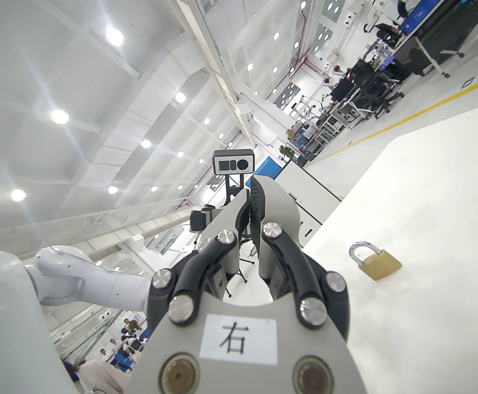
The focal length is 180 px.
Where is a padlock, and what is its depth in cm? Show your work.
Location: (376, 262)
Edge pixels: (352, 244), (390, 274)
Apparent size = sqrt((390 - 352)^2 + (274 - 244)^2) = 48 px
True size: about 6.1 cm
Distance from the camera = focal length * true size / apparent size = 180 * 6.1 / 48 = 22.9 cm
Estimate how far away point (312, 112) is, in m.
5.733
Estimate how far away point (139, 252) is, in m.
4.681
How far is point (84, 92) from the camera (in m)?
2.239
